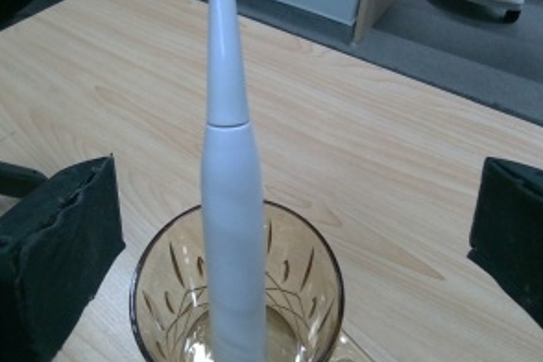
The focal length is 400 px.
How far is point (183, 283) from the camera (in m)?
0.192
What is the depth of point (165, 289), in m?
0.177
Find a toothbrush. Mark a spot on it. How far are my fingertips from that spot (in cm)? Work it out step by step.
Where the fingertips would meet: pixel (293, 171), depth ≈ 11.2 cm
Toothbrush: pixel (229, 204), depth ≈ 14.6 cm
Forward = object depth - fingertip depth = 14.6 - 11.2 = 3.4 cm
Right of the fingertips ≈ -2.0 cm
Down from the fingertips ≈ 1.4 cm
Straight-line distance = √(forward² + right² + down²) = √(3.4² + (-2.0)² + 1.4²) = 4.2 cm
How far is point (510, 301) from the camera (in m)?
0.246
